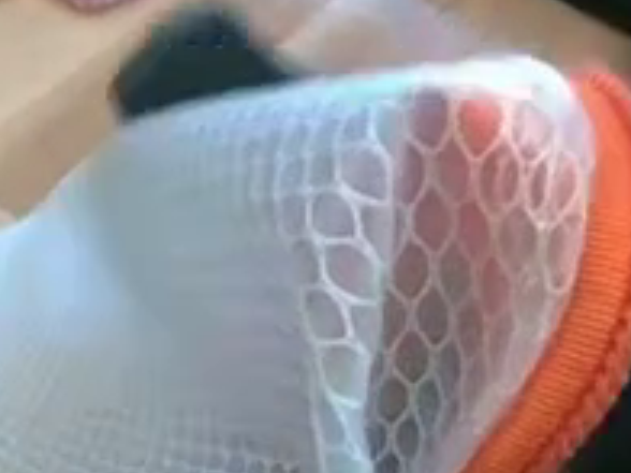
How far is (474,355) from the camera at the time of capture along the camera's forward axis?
89mm

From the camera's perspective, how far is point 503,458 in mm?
86

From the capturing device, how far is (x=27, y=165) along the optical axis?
325mm

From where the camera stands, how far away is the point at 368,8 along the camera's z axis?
45.2 centimetres

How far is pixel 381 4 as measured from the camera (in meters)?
0.457

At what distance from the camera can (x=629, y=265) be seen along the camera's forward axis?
87 mm
